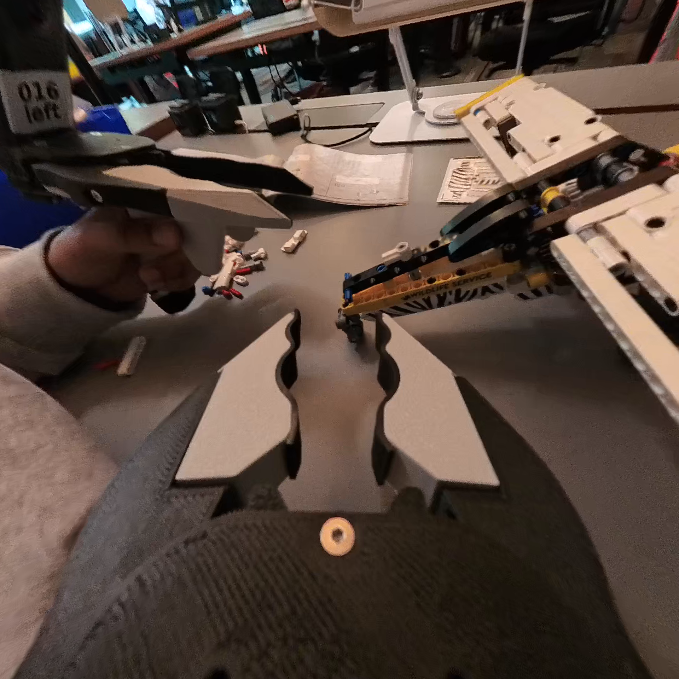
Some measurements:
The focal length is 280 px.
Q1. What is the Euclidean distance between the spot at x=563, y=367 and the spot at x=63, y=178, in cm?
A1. 29 cm

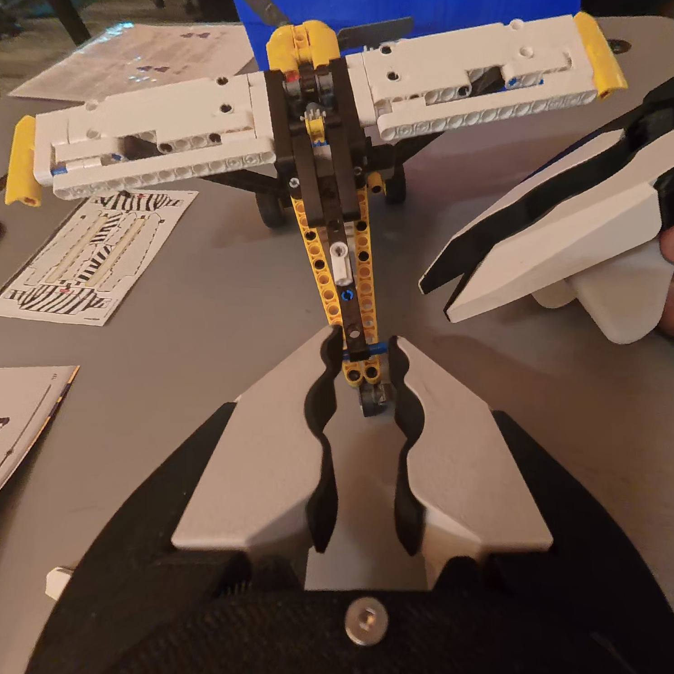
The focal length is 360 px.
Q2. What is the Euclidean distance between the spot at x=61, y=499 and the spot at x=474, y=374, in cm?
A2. 22 cm

